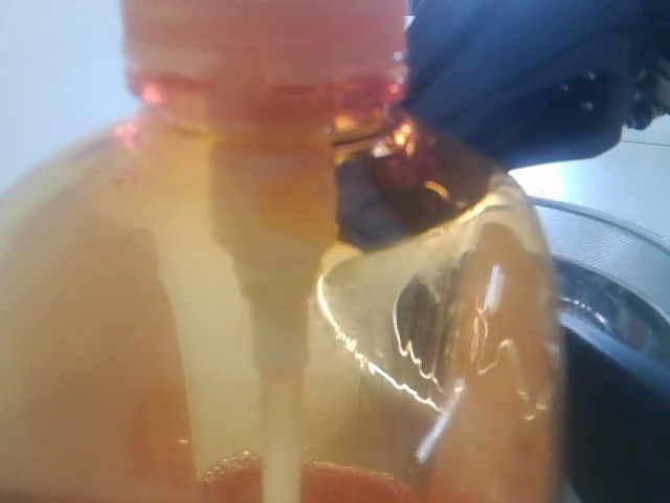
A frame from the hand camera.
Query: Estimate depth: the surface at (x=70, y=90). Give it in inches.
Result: 15.2 inches
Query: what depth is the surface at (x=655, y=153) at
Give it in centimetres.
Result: 64.8 centimetres
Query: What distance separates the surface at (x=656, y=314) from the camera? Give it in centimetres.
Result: 26.0 centimetres
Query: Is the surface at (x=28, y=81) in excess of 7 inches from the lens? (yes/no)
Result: yes
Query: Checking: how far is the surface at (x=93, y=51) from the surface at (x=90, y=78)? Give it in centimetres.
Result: 2.0 centimetres
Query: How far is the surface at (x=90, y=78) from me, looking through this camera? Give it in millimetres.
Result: 401 millimetres
